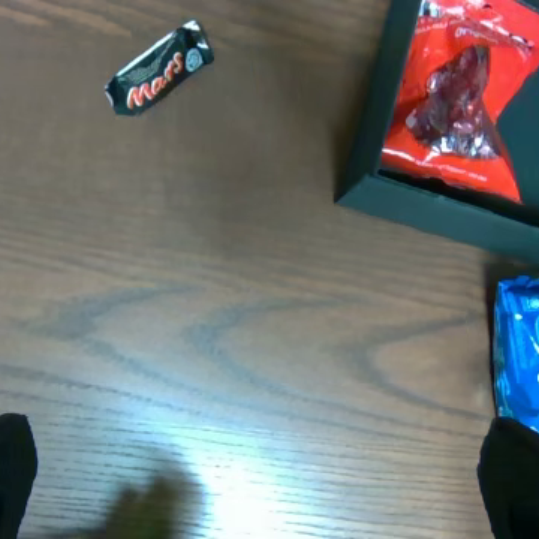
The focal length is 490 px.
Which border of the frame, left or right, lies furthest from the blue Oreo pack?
left
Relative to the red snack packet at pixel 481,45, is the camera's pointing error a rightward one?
no
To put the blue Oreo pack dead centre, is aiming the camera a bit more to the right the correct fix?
yes
